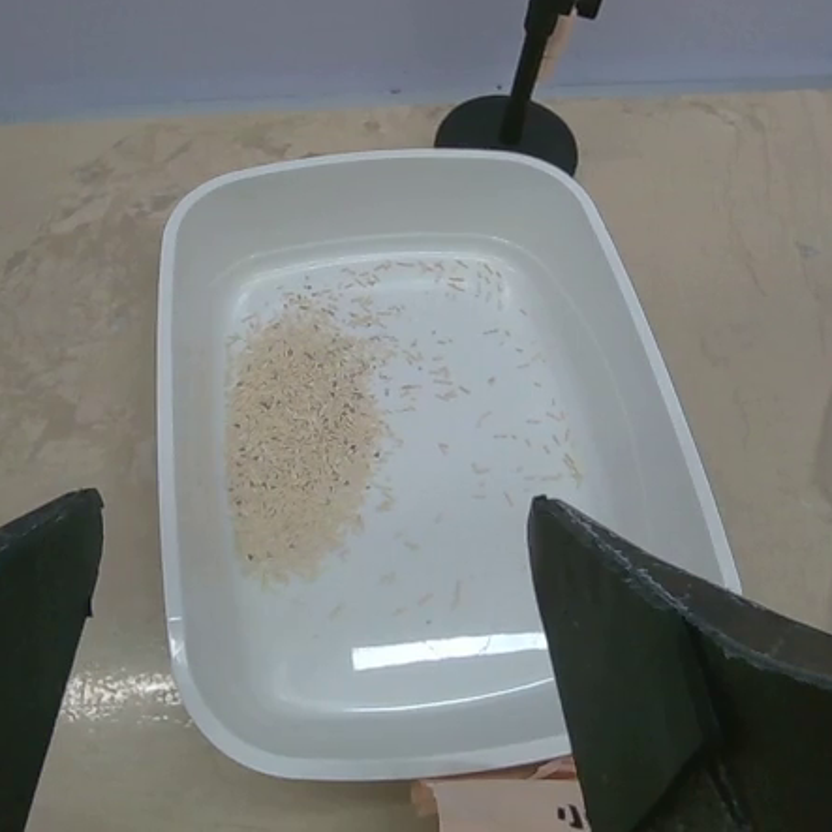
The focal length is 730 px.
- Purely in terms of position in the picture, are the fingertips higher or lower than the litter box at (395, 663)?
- Higher
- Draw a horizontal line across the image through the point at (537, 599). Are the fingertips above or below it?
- Above
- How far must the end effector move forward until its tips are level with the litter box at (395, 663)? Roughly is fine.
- 3 in
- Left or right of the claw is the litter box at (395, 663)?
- Right
